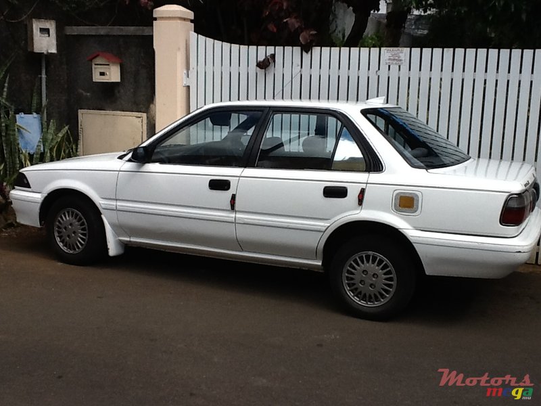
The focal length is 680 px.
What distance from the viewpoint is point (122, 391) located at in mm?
3982

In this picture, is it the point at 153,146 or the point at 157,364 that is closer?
the point at 157,364

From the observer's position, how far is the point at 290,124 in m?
5.57

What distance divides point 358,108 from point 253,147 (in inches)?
35.6

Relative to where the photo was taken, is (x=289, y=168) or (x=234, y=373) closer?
(x=234, y=373)

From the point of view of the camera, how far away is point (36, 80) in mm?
9242

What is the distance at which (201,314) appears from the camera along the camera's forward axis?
531cm

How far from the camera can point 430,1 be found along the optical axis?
10.0m

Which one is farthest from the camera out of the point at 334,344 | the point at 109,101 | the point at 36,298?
the point at 109,101

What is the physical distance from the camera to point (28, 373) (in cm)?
420

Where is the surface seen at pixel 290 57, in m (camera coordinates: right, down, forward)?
(0.22, -1.63, 7.68)

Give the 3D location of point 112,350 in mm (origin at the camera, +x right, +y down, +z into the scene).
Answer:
(-1054, 987, 4566)

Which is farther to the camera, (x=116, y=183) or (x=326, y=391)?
(x=116, y=183)

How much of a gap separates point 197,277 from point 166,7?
3.57 metres

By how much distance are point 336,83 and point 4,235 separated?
4.15 meters

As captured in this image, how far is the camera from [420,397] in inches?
157

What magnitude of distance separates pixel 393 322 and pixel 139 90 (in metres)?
5.08

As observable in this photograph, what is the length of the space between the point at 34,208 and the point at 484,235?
4177 mm

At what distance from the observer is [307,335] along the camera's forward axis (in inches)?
194

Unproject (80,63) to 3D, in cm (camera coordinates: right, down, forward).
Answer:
(-258, -189, 930)

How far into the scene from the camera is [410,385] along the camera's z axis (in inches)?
163

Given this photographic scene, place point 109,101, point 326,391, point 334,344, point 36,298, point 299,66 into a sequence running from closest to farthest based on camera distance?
point 326,391
point 334,344
point 36,298
point 299,66
point 109,101

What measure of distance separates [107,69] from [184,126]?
131 inches
